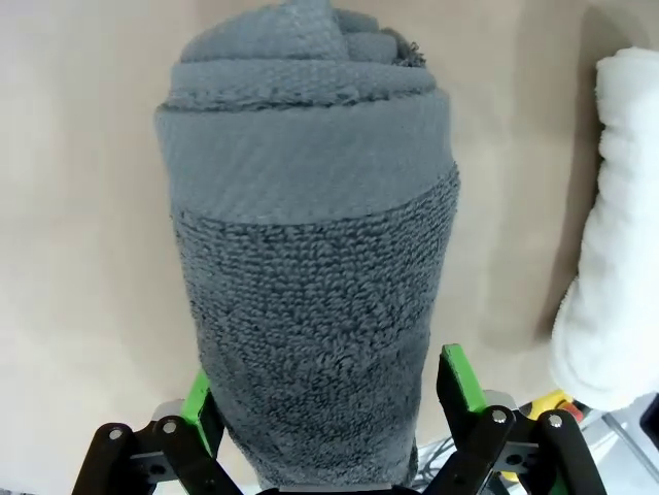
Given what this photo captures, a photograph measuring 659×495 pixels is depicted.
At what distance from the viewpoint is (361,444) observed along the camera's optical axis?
10.1cm

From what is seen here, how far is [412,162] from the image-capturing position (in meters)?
0.07

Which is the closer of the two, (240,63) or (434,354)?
(240,63)

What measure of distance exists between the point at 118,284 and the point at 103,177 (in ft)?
0.15

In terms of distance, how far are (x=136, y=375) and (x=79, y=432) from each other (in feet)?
0.24

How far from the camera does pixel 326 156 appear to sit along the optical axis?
0.213ft

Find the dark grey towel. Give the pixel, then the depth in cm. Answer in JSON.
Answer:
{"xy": [310, 259], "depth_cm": 7.4}

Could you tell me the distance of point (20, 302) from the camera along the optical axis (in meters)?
0.13

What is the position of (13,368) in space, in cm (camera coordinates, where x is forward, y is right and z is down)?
(14.7, -17.5, 6.4)

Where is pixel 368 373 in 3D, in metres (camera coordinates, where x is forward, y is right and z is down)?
(0.089, 0.010, 0.030)

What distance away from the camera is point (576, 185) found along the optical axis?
18.0 cm

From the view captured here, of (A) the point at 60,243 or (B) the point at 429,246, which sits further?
(A) the point at 60,243

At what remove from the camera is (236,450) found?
20.7cm

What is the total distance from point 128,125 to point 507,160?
0.17 meters

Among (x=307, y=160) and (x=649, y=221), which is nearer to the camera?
(x=307, y=160)

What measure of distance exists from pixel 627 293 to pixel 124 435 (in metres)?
0.23

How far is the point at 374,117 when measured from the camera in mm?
64

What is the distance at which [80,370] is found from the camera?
15.8cm
